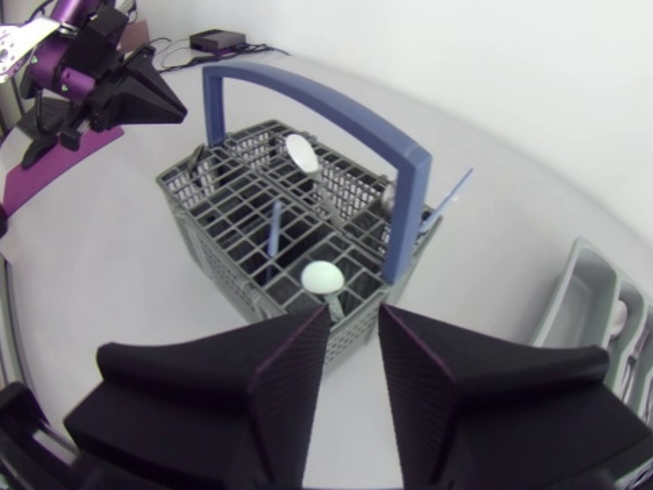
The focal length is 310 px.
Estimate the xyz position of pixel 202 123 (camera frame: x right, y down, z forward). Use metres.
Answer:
(-0.251, -0.235, 0.544)

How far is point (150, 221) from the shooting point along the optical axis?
379 mm

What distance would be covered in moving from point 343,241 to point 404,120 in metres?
0.466

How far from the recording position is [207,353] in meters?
0.054

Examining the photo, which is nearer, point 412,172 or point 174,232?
point 412,172

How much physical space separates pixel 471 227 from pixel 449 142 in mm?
228

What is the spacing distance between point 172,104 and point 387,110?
0.467m

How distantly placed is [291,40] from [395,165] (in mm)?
901

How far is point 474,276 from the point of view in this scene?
34.3cm

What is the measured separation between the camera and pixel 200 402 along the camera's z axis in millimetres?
41

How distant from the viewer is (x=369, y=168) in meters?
0.468

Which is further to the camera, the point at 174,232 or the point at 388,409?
the point at 174,232

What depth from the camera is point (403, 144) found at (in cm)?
13.9

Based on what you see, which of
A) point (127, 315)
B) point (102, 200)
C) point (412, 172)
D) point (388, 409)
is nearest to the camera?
point (412, 172)

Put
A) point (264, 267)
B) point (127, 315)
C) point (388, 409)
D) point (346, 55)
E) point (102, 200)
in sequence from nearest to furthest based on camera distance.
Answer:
point (264, 267) → point (388, 409) → point (127, 315) → point (102, 200) → point (346, 55)

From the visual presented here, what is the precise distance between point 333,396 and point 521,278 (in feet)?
0.907

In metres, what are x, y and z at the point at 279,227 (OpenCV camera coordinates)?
(-0.034, -0.012, 0.222)

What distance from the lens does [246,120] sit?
0.550 metres

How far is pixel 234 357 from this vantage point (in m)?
0.053

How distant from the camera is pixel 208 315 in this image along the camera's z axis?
30.3 cm

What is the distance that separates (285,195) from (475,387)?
0.219m

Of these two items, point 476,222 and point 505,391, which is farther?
point 476,222

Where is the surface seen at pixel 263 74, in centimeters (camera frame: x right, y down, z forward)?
(-4.3, -10.9, 17.5)
